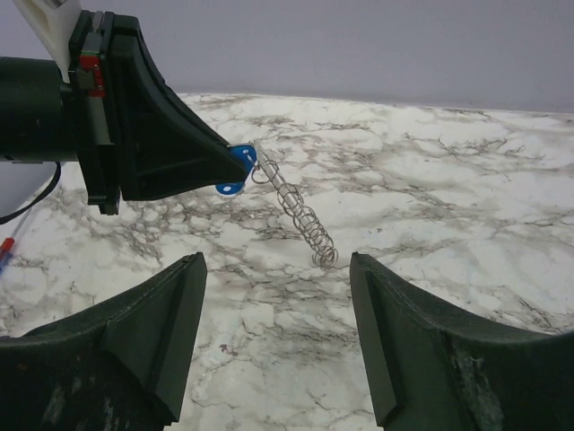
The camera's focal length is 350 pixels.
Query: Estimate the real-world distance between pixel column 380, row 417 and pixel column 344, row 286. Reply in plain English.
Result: A straight line from pixel column 380, row 417 to pixel column 344, row 286 would be 12.7 inches long.
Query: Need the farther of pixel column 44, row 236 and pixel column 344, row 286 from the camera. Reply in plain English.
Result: Out of pixel column 44, row 236 and pixel column 344, row 286, the one further from the camera is pixel column 44, row 236.
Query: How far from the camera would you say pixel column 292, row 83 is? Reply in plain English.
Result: From the viewpoint of this photo, pixel column 292, row 83 is 27.9 inches away.
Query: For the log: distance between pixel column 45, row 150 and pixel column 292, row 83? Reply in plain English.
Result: A string stretched from pixel column 45, row 150 to pixel column 292, row 83 would measure 23.1 inches.
